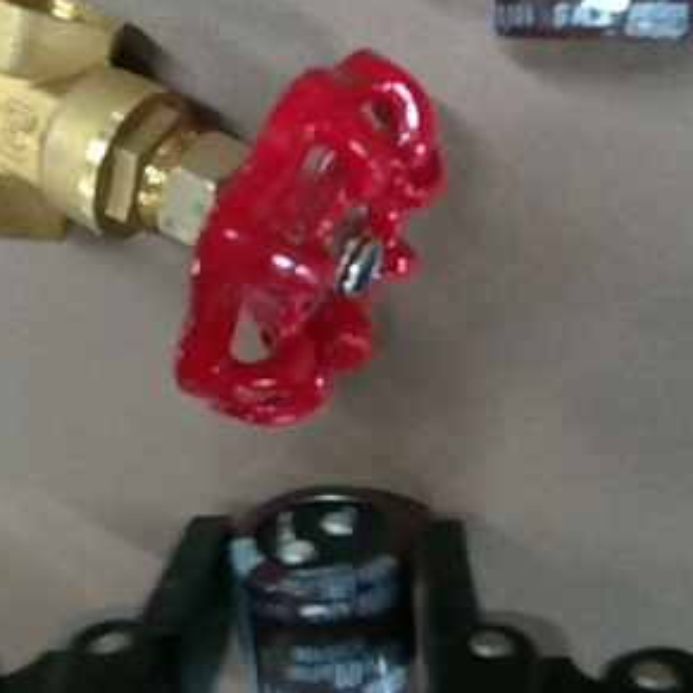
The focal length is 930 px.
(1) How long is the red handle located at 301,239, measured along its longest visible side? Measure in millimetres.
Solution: 48
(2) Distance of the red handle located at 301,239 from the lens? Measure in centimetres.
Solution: 10.7
